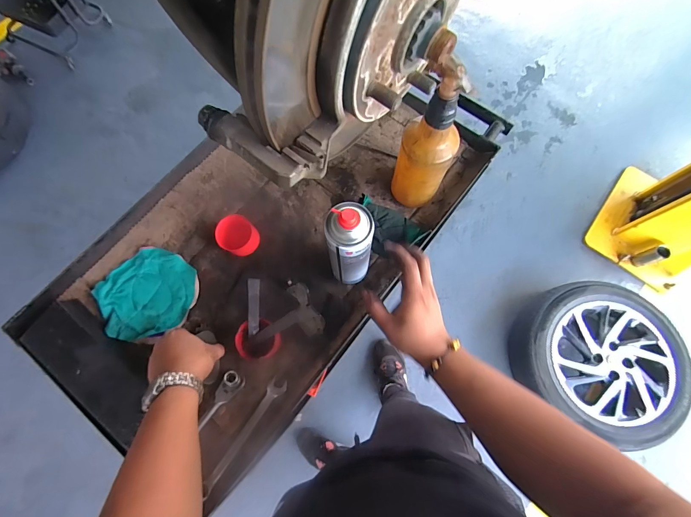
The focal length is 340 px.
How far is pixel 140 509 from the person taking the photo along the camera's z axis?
30.9 centimetres

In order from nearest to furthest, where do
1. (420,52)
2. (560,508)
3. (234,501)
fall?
(420,52) < (560,508) < (234,501)

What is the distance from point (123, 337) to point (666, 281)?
1885 mm

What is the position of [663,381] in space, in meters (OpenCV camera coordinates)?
(1.057, 0.410, 1.152)

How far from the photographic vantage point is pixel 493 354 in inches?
54.22

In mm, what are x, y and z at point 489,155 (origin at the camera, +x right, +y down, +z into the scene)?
(274, -197, 660)

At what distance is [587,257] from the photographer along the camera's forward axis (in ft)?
4.909

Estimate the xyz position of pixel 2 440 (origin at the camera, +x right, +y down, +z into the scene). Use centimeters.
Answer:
(-126.1, 67.0, 122.2)

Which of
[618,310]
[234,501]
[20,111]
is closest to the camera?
[234,501]

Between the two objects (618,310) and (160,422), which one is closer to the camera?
(160,422)

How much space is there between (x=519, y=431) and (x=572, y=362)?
3.481 ft

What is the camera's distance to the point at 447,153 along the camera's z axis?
1.681ft

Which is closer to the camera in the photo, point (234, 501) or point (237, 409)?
point (237, 409)

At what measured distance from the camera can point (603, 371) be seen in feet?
3.844

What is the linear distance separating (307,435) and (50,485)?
1030 millimetres

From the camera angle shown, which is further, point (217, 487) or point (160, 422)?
point (217, 487)

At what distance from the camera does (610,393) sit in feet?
3.776

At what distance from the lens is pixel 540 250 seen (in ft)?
4.869

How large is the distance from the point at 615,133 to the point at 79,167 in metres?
2.533

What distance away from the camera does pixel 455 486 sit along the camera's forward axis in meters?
0.430

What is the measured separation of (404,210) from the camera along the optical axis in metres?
0.658

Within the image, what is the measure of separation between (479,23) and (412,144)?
1771mm

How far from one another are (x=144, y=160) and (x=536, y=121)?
6.200 feet
